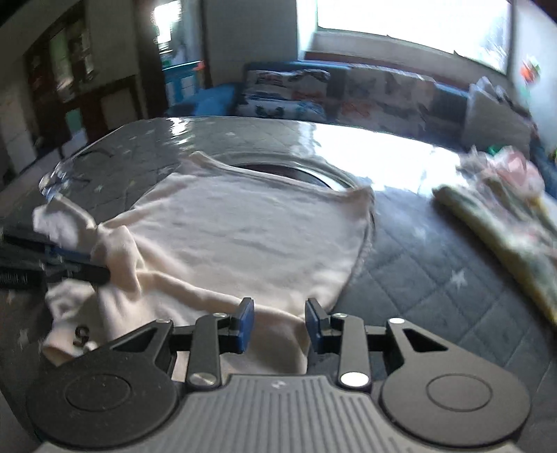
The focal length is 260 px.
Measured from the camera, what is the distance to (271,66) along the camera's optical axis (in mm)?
1624

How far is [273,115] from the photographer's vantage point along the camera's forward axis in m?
1.54

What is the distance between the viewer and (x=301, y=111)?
1520mm

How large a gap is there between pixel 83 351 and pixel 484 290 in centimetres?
38.0

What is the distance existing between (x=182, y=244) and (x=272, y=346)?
0.513 ft

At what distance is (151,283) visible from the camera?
209 mm

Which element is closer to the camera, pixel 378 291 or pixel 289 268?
pixel 378 291

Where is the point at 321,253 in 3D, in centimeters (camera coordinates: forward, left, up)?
(25.1, -4.2, -1.2)

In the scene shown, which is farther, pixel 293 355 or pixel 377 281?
pixel 377 281

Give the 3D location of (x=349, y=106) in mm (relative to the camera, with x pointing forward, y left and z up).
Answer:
(1529, -479, 907)

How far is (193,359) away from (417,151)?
53.4cm

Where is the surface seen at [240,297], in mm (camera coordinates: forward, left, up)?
(216, 33, -48)

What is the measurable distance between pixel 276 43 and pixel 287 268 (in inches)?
81.01

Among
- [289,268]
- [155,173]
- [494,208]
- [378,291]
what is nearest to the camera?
[378,291]

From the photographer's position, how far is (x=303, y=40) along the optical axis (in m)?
1.64

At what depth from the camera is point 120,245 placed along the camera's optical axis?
0.20 m

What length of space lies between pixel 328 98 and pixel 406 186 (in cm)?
156.7

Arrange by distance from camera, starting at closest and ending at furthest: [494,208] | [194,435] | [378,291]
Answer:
[194,435] → [378,291] → [494,208]

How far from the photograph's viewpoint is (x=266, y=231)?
0.28 meters

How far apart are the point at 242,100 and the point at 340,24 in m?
1.46

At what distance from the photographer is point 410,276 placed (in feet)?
0.74

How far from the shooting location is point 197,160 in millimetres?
383

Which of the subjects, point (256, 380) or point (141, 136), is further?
point (141, 136)
